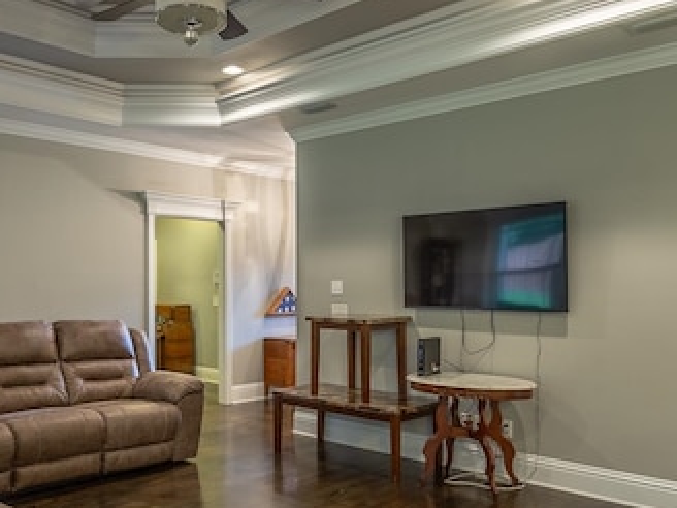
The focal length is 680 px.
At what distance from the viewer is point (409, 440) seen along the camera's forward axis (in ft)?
16.4

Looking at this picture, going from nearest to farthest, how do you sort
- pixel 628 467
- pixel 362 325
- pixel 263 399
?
pixel 628 467
pixel 362 325
pixel 263 399

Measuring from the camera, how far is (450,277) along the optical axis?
15.7 feet

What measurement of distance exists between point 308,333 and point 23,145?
9.37 ft

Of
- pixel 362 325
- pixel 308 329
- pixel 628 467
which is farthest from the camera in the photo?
pixel 308 329

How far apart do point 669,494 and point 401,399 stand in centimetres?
174

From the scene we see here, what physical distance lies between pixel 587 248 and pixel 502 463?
5.00 ft

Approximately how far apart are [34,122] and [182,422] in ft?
8.99

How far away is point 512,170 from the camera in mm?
4591

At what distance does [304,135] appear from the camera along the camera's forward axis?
19.1 ft

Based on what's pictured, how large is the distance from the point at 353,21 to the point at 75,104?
8.01 ft

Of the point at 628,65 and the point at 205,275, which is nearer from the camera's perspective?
the point at 628,65

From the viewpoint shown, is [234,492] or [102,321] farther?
[102,321]

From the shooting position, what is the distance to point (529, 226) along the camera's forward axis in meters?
4.41

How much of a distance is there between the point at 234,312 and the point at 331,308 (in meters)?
1.96

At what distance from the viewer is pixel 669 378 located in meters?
3.89

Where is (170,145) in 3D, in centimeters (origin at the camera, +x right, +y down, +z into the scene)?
(-160, -102, 647)

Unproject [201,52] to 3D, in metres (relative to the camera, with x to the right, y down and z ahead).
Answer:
(-0.96, -1.39, 4.79)

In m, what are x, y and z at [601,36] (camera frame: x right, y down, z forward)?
(1.41, -1.16, 3.80)

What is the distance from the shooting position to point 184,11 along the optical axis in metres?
2.96

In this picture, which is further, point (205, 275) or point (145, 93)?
point (205, 275)

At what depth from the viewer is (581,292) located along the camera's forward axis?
425cm

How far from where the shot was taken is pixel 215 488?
4253mm
